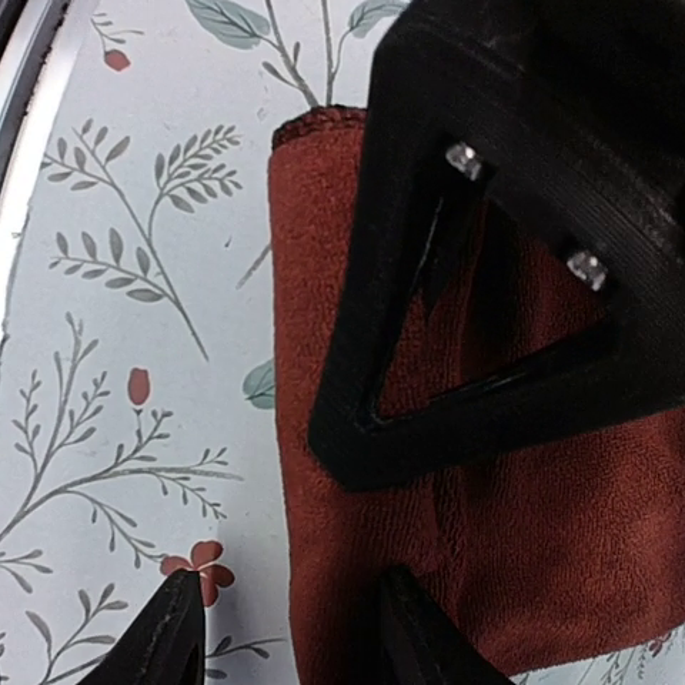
the towel located at [575, 548] L-R distance from jaws (inches; count right as positive):
+3
